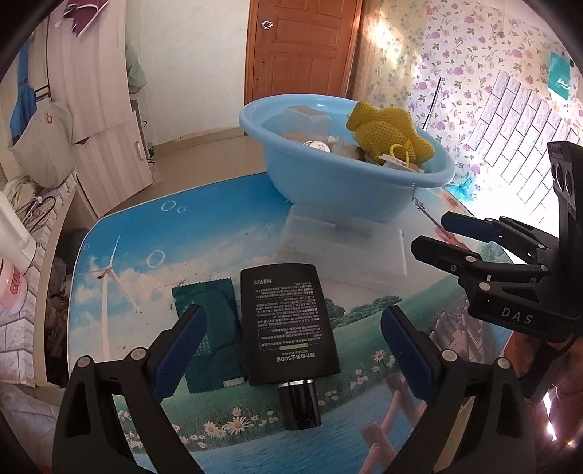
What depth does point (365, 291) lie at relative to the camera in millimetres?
190

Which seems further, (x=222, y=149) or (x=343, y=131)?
(x=222, y=149)

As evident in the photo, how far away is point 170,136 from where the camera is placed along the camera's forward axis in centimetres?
128.2

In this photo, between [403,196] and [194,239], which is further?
[194,239]

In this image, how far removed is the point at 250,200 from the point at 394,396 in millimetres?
248

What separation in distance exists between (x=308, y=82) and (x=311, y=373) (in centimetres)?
187.3

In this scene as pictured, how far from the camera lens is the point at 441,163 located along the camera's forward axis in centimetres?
20.2

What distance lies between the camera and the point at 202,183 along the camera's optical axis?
45.30 inches

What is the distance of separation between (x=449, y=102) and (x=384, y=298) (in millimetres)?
1501

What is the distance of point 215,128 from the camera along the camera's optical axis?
1425mm

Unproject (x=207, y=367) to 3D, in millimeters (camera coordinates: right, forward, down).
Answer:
(-61, 133, 88)

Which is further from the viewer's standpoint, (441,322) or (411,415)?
(441,322)

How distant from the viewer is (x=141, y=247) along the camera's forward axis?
20.0 cm

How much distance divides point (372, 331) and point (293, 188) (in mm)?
151

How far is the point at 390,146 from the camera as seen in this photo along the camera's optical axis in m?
0.214

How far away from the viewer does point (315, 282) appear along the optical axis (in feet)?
0.553

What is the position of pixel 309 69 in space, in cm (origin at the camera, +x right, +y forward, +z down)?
(12.1, 132.7, -133.7)
